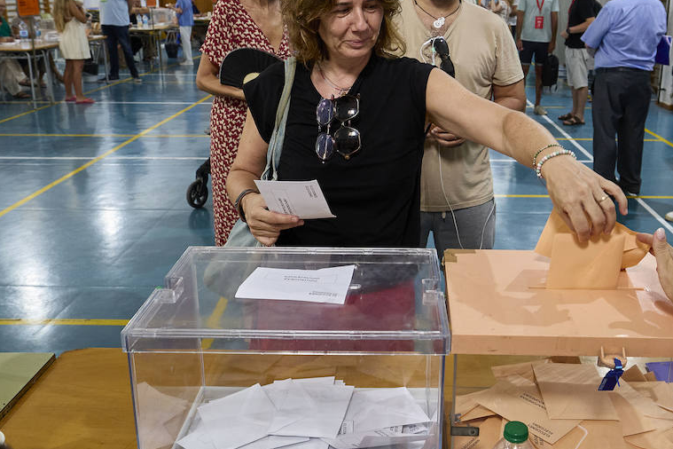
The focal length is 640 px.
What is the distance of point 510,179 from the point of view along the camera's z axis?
19.8ft

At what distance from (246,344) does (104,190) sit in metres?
5.09

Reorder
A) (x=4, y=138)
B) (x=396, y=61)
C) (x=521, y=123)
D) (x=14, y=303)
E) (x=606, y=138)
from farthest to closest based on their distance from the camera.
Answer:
(x=4, y=138)
(x=606, y=138)
(x=14, y=303)
(x=396, y=61)
(x=521, y=123)

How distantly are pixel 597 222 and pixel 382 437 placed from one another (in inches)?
21.7

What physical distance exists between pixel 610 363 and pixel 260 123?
109cm

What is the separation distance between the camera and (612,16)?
4769 mm

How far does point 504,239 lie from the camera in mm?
4524

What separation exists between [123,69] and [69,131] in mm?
6864

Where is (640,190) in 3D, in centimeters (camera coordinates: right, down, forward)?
(272, -30, 547)

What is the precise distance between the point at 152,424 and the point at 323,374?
321 mm

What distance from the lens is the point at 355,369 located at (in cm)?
131

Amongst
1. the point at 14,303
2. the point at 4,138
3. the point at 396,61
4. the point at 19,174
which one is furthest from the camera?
the point at 4,138

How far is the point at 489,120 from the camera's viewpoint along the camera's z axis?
1.52 metres

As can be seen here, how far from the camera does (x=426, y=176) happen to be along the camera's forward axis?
7.52 ft

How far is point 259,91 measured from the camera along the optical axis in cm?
176

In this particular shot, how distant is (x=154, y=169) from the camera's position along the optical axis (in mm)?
6567

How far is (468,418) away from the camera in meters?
1.28

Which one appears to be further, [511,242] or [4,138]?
[4,138]

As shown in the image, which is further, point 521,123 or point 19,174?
point 19,174

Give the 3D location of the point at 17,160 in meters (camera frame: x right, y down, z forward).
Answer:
(-3.21, -0.68, 6.99)

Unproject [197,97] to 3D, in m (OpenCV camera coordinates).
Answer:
(-2.22, -2.09, 10.71)

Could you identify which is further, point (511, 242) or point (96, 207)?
point (96, 207)

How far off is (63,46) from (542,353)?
32.6ft
